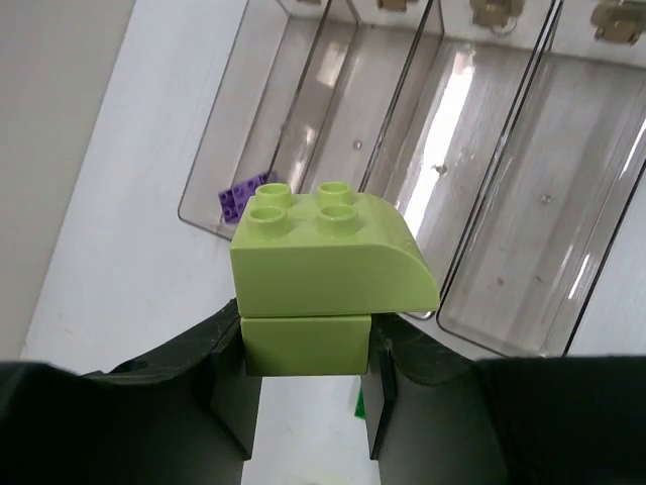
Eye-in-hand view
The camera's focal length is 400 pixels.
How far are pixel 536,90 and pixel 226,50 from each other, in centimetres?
about 30.2 centimetres
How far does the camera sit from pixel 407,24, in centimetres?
about 34.0 centimetres
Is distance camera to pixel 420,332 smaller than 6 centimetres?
no
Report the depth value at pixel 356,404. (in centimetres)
about 31.7 centimetres
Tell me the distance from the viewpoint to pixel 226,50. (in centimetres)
about 41.3 centimetres
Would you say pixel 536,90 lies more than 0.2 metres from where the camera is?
yes
